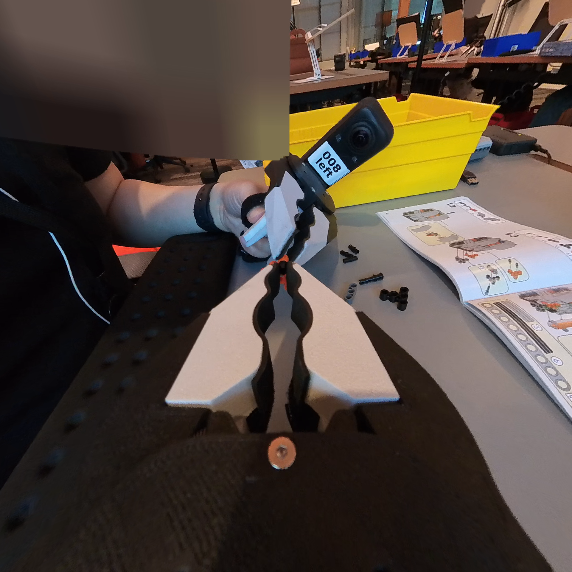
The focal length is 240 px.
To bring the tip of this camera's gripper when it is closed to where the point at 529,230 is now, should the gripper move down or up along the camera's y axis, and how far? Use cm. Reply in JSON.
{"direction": "up", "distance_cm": 4.6}

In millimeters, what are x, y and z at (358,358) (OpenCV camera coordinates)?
(23, 23, 76)

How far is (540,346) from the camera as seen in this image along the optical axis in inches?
6.46

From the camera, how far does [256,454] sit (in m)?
0.05

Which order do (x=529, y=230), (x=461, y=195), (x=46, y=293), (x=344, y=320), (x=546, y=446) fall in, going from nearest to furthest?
1. (x=344, y=320)
2. (x=546, y=446)
3. (x=46, y=293)
4. (x=529, y=230)
5. (x=461, y=195)

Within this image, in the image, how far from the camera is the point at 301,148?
0.30 m

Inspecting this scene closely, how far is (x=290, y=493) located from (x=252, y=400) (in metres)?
0.03

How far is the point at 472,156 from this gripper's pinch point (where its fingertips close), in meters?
0.47

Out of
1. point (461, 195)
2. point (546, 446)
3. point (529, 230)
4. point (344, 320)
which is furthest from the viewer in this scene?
point (461, 195)

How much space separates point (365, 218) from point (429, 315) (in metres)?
0.18

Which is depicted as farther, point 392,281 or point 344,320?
point 392,281

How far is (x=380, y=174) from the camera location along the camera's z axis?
13.32 inches

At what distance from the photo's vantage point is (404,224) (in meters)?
0.31

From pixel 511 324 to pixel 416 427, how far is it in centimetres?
17.9

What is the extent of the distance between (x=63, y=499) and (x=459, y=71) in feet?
11.88

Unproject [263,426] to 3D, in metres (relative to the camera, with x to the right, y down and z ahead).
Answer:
(-0.015, 0.092, 0.156)

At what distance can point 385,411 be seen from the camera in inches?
2.42

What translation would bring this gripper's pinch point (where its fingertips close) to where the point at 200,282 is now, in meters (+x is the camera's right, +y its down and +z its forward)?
(-0.086, 0.009, 0.092)

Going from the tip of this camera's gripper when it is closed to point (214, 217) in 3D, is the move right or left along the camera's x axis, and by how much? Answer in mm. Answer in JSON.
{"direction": "left", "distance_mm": 88}

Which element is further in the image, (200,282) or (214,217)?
(214,217)

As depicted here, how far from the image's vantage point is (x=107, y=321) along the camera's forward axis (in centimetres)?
23.0

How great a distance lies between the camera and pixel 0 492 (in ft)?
0.43

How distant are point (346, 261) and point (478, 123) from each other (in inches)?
9.64

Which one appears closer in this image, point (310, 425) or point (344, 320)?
point (344, 320)

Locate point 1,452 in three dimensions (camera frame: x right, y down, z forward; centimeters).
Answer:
(-18.9, 11.0, 15.9)

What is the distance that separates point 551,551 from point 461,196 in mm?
372

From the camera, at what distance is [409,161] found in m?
0.33
